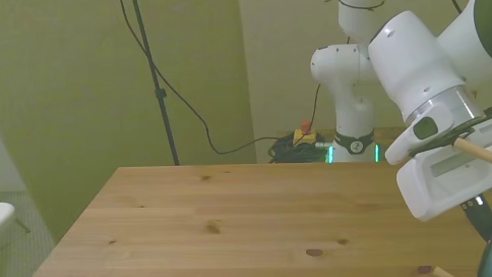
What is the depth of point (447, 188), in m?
0.463
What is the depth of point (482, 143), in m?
0.498
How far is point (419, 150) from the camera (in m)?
0.463
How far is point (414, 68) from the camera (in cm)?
49.2
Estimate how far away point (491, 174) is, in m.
0.482
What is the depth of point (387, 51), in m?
0.510
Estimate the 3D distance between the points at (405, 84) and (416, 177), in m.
0.127
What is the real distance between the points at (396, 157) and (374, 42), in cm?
15.9
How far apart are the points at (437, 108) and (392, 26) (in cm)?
12.3
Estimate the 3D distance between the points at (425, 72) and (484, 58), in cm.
8.5
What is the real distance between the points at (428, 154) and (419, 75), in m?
0.101
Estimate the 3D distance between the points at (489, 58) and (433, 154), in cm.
15.2
